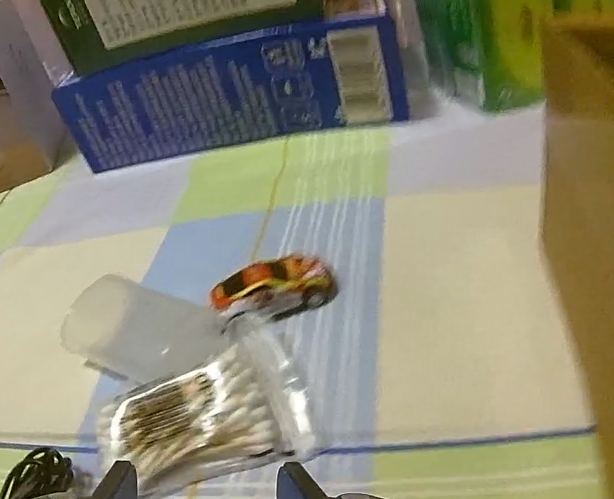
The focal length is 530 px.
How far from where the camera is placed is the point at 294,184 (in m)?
0.369

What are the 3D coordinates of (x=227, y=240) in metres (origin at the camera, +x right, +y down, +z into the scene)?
(-0.049, -0.006, 0.336)

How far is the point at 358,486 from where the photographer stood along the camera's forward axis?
196 mm

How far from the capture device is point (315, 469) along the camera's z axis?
8.10 inches

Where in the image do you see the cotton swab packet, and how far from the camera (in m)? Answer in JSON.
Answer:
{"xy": [200, 419], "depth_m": 0.215}

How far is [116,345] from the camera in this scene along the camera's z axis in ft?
0.836

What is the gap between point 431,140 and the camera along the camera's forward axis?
0.385m

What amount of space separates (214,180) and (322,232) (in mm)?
113

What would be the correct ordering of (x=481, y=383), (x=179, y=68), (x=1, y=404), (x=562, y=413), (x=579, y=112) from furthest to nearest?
(x=179, y=68), (x=1, y=404), (x=481, y=383), (x=562, y=413), (x=579, y=112)

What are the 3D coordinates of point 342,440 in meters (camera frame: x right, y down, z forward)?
(0.016, 0.078, 0.214)

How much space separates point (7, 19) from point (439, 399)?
49.9 centimetres

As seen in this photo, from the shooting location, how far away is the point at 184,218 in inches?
14.36

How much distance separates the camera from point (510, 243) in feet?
0.945

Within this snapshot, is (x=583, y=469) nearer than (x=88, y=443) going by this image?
Yes

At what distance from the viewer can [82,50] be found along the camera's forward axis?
380 mm

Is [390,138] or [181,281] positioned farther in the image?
[390,138]

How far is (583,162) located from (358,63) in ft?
0.745

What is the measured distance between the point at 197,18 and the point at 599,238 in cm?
30.7
